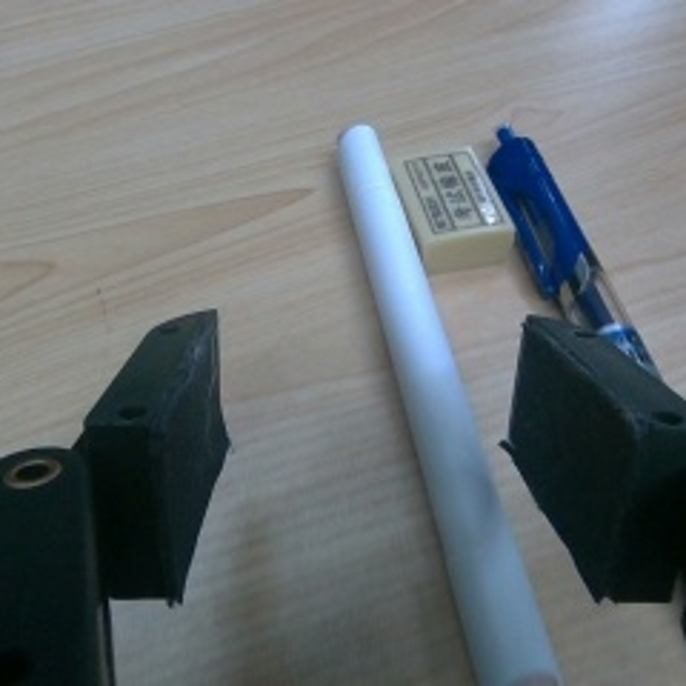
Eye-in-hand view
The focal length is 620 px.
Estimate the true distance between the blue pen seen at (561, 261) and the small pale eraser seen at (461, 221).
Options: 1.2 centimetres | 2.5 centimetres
2.5 centimetres
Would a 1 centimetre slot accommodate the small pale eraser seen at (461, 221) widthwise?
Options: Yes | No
No
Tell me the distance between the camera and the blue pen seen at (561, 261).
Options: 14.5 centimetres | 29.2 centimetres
14.5 centimetres
